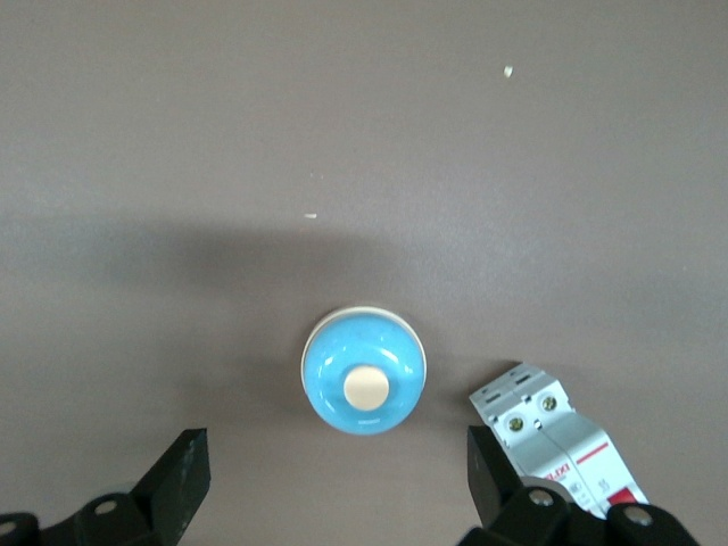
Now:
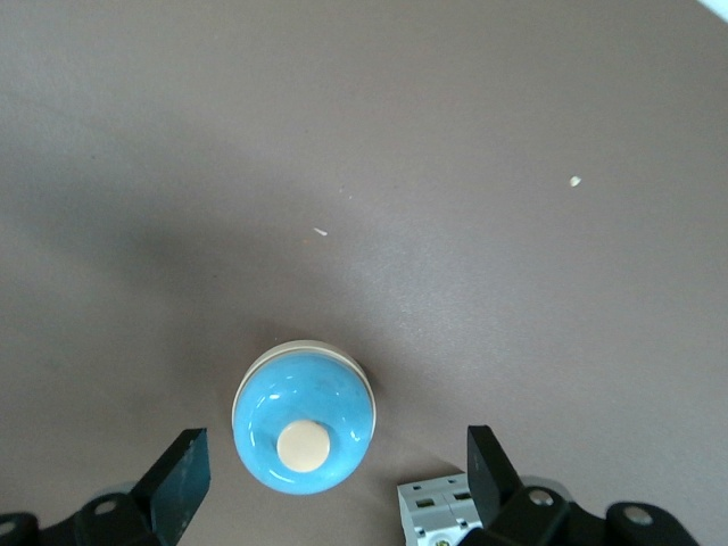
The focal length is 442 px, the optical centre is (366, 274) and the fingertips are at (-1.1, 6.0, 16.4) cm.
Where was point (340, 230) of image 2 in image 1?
[326, 206]
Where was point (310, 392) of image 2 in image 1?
[356, 345]
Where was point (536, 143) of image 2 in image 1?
[459, 55]
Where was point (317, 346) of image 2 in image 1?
[351, 308]
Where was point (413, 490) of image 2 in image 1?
[482, 394]
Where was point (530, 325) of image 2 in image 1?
[524, 214]
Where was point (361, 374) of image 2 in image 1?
[395, 317]
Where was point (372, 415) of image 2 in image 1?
[418, 346]
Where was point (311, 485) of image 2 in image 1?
[389, 419]
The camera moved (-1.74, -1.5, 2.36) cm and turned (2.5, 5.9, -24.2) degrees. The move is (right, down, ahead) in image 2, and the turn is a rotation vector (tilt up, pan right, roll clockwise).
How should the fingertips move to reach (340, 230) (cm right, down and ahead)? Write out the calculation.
In image 1: (326, 206)
Lens distortion: small
Corrected for the turn = (326, 206) rotated by (-2.5, -5.9, 24.2) degrees = (309, 204)
Shift in x = 309 - 340 = -31 px
Pixels from centre = 309 - 366 = -57 px
Depth = (focal length × move right - pixels from centre × move ahead) / shift = (442 × (-1.74) - (-57) × 2.36) / (-31) = (-769.08 - (-134.52)) / (-31) = -634.56 / (-31) = 20.5 cm
Right of the camera = (x - centre x) × depth / focal length = (340 - 366) × 20.5 / 442 = -1.2 cm
Down from the camera = (y - centre y) × depth / focal length = (230 - 274) × 20.5 / 442 = -2.0 cm
From the fingertips = (right, down, depth) - fingertips = (-1.2, -2.0, 20.5) - (-1.1, 6.0, 16.4) = (-0.1, -8.0, 4.1) cm
Would the fingertips close on that exact spot? no
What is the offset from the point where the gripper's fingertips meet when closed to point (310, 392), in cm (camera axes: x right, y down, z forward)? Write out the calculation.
In image 1: (356, 345)
Lens distortion: small
Corrected for the turn = (356, 345) rotated by (-2.5, -5.9, 24.2) degrees = (278, 345)
Shift in y = 345 - 392 = -47 px
Pixels from centre = 345 - 274 = 71 px
Depth = (focal length × move down - pixels from centre × move ahead) / shift = (442 × (-1.5) - 71 × 2.36) / (-47) = (-663 - 167.56) / (-47) = -830.56 / (-47) = 17.7 cm
Right of the camera = (x - centre x) × depth / focal length = (310 - 366) × 17.7 / 442 = -2.2 cm
Down from the camera = (y - centre y) × depth / focal length = (392 - 274) × 17.7 / 442 = 4.7 cm
From the fingertips = (right, down, depth) - fingertips = (-2.2, 4.7, 17.7) - (-1.1, 6.0, 16.4) = (-1.1, -1.3, 1.3) cm
Would the fingertips close on that exact spot? maybe
